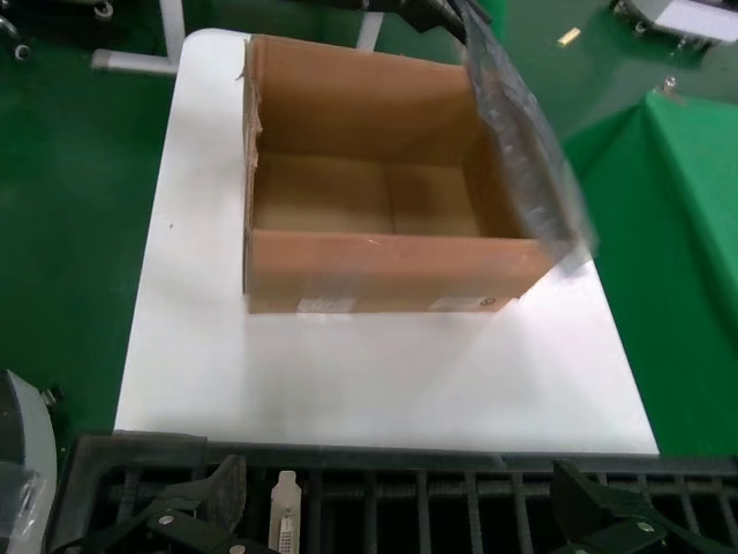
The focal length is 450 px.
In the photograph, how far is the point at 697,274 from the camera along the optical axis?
799 mm

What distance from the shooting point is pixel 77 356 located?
106.5cm

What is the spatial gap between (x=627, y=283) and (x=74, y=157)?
1.50m

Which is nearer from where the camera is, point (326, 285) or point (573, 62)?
point (326, 285)

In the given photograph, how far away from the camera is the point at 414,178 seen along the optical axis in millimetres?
631

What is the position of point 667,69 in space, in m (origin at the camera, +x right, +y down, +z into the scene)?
(1.618, -1.150, 2.445)

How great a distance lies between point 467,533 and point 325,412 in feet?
0.60

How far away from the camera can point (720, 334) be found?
2.473ft

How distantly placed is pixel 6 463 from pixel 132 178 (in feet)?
2.78

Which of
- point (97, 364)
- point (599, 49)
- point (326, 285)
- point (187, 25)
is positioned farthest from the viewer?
point (599, 49)

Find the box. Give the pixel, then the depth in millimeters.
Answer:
(382, 271), 429 millimeters

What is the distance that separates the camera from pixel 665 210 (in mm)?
870

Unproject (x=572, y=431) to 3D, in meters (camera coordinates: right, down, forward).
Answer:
(0.233, 0.175, 0.520)

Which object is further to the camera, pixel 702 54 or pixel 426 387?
pixel 702 54

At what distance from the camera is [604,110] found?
2095 mm

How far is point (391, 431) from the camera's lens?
468 millimetres

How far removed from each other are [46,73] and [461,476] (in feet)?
5.70

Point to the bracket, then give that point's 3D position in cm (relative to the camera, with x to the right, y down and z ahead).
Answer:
[286, 513], at (-5.5, 15.1, 29.2)

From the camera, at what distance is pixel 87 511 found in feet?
0.82
